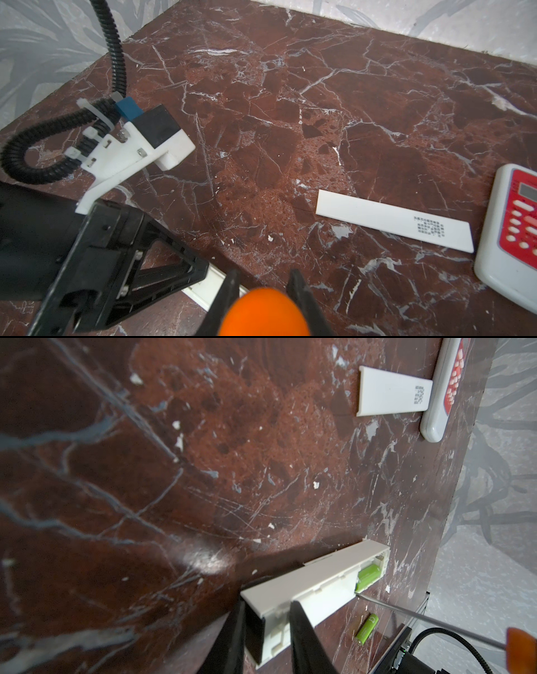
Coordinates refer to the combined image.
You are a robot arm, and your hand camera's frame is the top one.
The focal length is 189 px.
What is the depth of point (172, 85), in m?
0.340
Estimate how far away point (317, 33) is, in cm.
37.2
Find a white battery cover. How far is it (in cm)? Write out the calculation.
Pixel: (391, 221)
Opposite edges: (393, 234), (399, 207)
Size in pixels = √((399 − 393)² + (234 − 207)²) = 28 px
Actual size ≈ 2.9 cm
Depth = focal length × actual size ÷ size in pixels = 189 × 2.9 ÷ 28 = 19.6 cm
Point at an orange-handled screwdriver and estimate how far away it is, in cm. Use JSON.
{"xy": [264, 314], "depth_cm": 6.0}
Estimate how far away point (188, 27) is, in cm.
42.4
